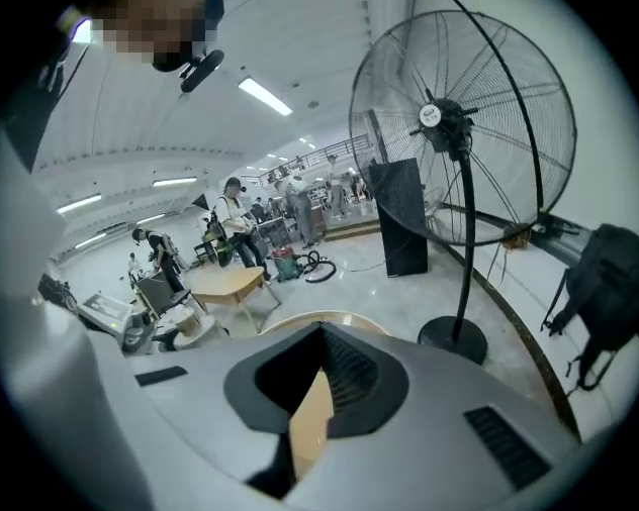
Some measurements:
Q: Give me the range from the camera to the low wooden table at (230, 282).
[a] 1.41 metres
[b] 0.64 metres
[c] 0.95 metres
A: a
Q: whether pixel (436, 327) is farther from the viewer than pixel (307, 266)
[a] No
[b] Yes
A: a
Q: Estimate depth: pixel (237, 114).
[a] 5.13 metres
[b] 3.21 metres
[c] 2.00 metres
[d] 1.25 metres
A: c
